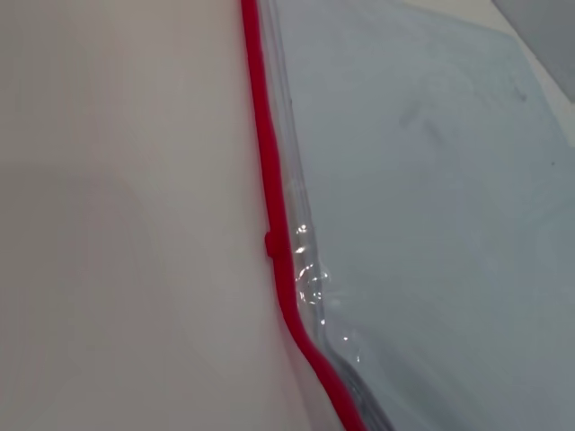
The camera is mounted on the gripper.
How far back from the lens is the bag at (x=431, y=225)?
Depth: 27.7 cm.
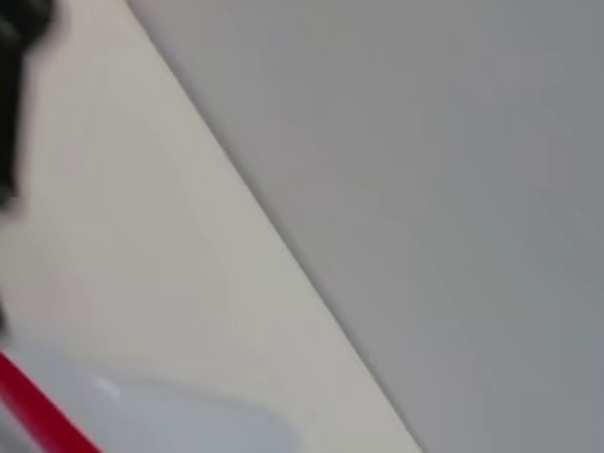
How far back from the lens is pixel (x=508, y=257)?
Depth: 46.5 cm.
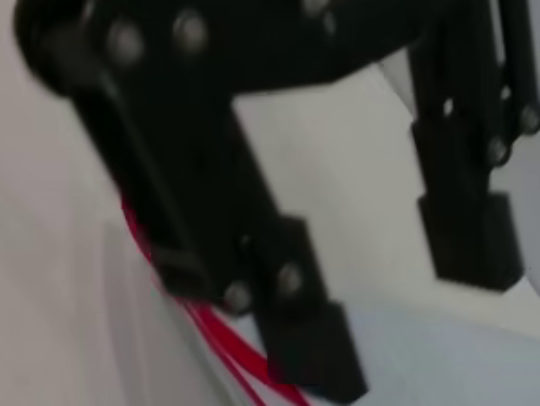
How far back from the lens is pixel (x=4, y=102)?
Depth: 42.8 cm.
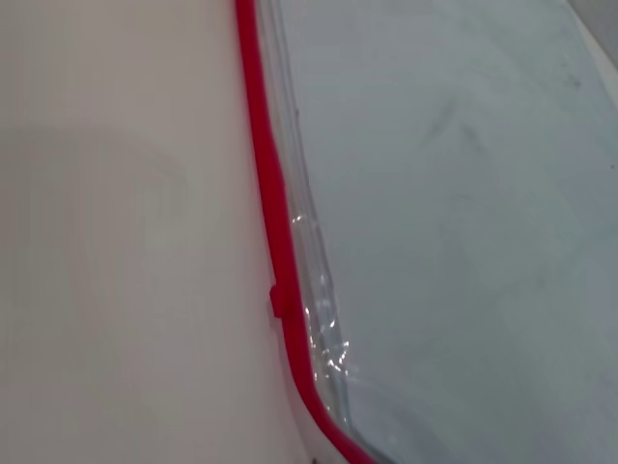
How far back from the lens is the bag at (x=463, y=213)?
Depth: 26.2 cm.
